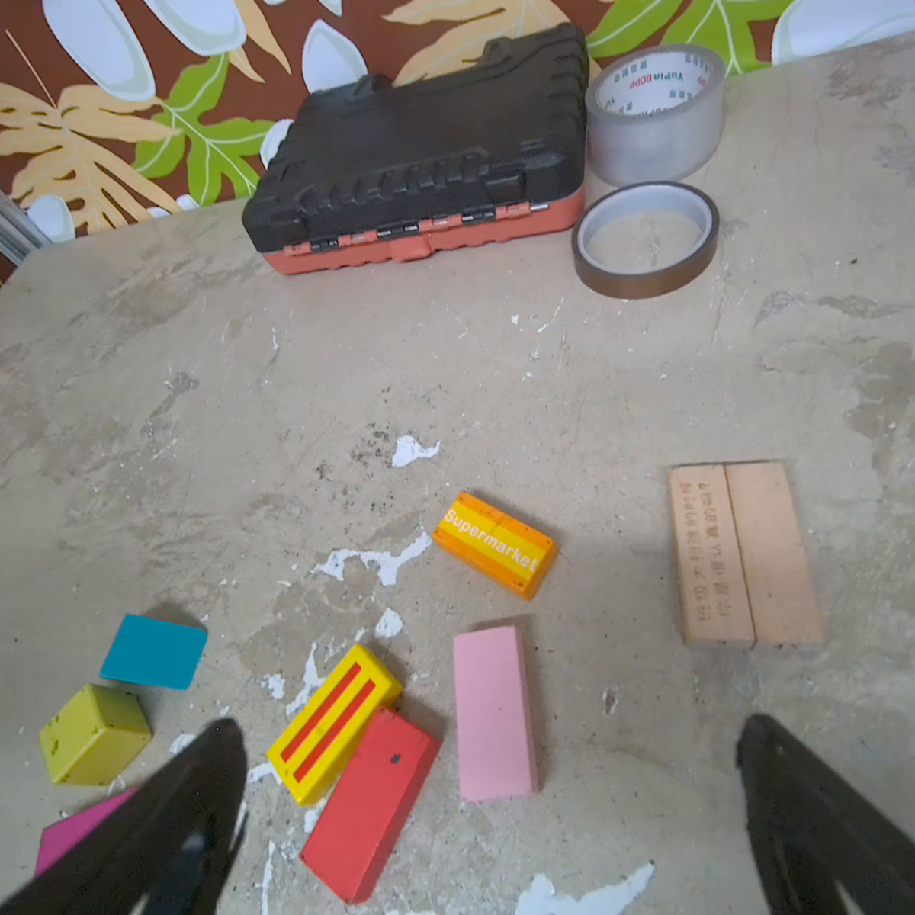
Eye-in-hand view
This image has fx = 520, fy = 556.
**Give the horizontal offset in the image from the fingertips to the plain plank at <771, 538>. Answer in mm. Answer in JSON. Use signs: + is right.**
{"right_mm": 122}

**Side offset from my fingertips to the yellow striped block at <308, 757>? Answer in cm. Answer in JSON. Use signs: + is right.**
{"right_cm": -8}

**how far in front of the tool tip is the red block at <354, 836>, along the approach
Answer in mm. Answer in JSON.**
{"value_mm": 58}

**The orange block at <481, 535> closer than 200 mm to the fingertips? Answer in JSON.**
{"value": true}

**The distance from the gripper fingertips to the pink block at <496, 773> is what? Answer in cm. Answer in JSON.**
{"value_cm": 13}

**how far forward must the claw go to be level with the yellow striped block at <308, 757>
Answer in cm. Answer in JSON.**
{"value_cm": 8}

